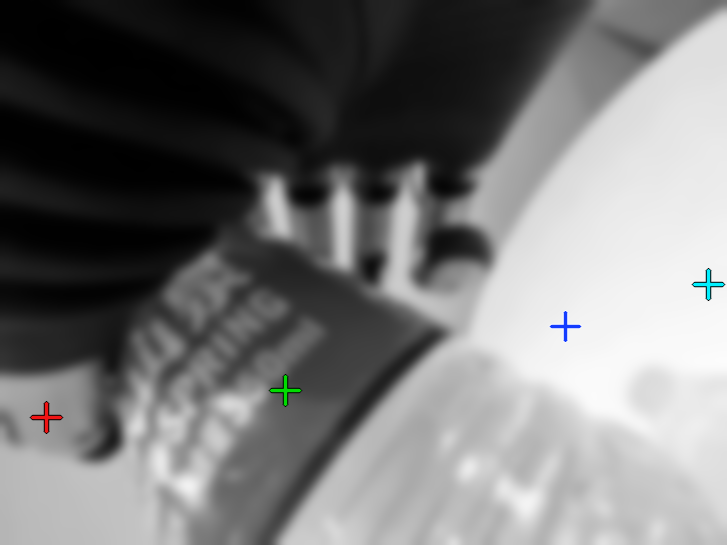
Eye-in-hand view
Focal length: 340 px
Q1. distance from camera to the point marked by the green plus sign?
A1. About 6 centimetres.

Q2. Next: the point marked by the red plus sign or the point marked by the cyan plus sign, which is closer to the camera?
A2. The point marked by the red plus sign.

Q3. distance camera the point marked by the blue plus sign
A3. About 33 centimetres.

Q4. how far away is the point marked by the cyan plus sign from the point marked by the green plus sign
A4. About 27 centimetres.

